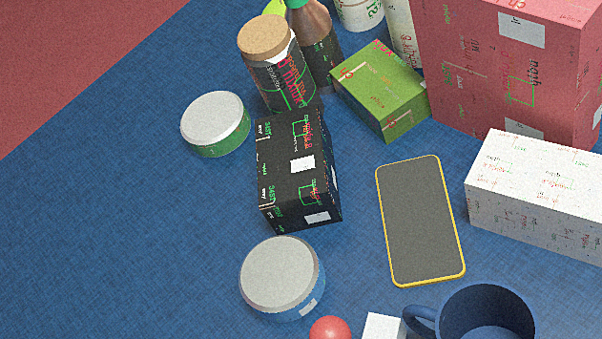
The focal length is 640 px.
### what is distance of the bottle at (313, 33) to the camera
71.0 centimetres

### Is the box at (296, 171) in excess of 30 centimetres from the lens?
Yes

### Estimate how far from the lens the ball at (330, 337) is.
57.3 centimetres

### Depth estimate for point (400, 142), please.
71.8 centimetres

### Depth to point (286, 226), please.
68.1 centimetres

